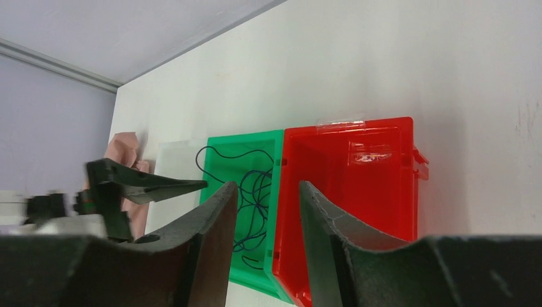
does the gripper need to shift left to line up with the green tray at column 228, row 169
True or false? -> True.
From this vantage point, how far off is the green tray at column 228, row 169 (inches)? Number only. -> 14.3
